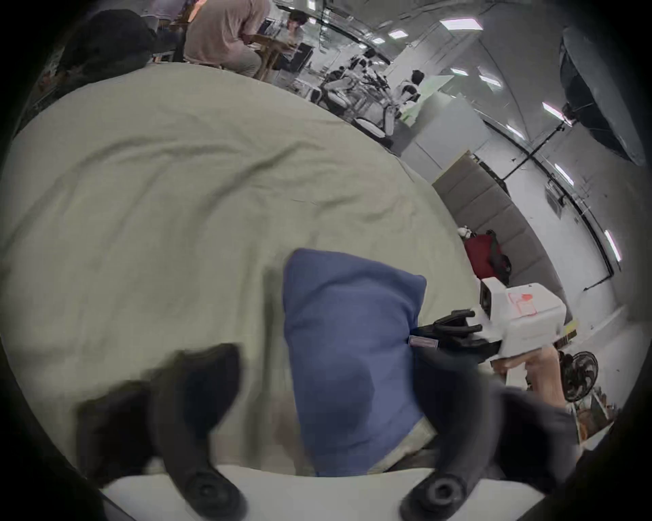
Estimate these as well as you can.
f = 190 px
Would you say point [294, 166] lies more than 60 centimetres from where the camera is? No
What's the distance from my viewpoint to point [212, 232]? Answer in centimetres. Roughly is fine. Spell it out. Fourteen centimetres
Quick one: depth of point [426, 176]? Answer in centimetres. Roughly is fine. Spell it out. Two hundred ninety-four centimetres
From this vantage point, how far off is point [221, 242]? Answer in centimetres. Roughly is fine. Spell it out. Fourteen centimetres
Point [188, 330] and point [452, 304]: which one is nearer to the camera? Point [188, 330]
